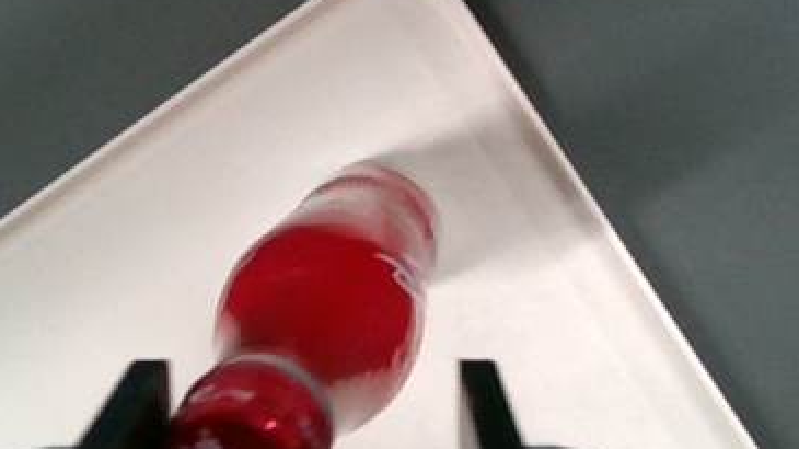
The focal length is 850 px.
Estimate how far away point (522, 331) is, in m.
0.307
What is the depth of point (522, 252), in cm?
30.5
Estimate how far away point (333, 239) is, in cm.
19.5
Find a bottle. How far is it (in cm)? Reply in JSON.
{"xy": [318, 323], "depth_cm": 17.0}
